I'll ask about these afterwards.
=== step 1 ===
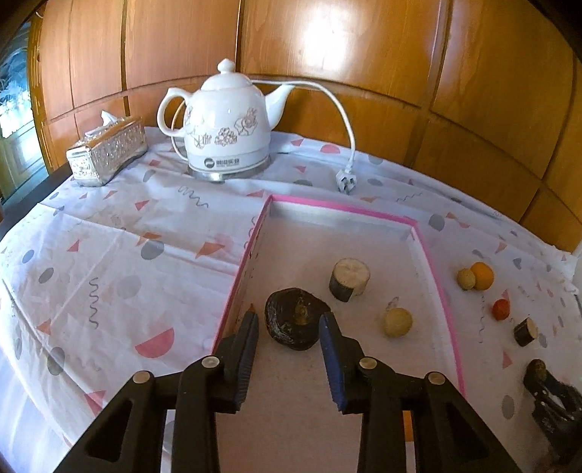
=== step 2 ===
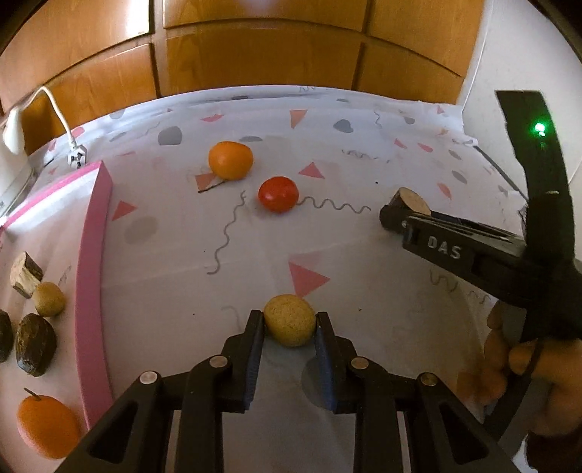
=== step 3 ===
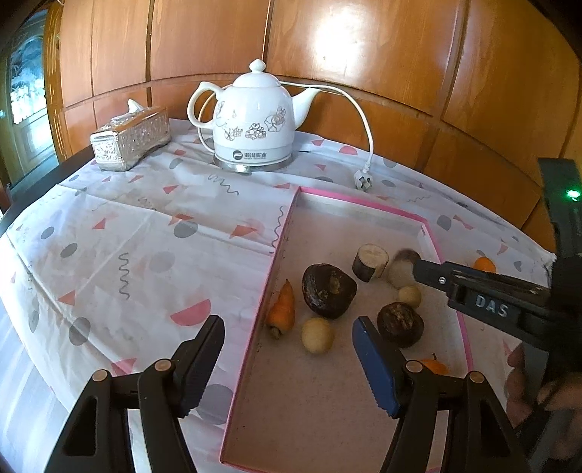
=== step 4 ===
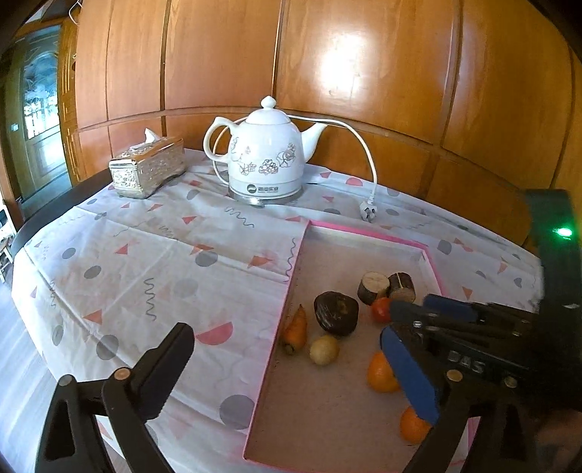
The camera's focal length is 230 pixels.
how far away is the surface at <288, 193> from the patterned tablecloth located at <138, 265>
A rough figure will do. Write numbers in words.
twenty-nine centimetres
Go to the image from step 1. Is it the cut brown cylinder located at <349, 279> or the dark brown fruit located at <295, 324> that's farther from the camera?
the cut brown cylinder
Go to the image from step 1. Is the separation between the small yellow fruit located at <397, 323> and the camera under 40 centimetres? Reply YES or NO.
YES
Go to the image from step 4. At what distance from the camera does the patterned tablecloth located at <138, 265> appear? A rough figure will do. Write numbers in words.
twenty-six centimetres
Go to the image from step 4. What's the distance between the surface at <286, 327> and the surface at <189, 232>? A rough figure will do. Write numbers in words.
twenty-two centimetres
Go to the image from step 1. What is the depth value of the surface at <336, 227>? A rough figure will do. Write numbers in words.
twenty-eight centimetres
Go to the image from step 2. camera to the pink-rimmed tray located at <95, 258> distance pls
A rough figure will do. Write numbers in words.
twelve centimetres
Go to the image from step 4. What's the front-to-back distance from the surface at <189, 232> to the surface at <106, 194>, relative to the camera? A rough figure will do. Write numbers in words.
eleven centimetres
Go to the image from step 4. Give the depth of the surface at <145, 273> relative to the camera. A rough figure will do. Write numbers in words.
twenty-five centimetres
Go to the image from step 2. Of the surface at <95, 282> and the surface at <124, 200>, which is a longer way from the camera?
the surface at <124, 200>
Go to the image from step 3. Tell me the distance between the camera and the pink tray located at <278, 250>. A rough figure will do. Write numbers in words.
twenty-one centimetres
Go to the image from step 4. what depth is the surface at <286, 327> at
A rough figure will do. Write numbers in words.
twenty-one centimetres
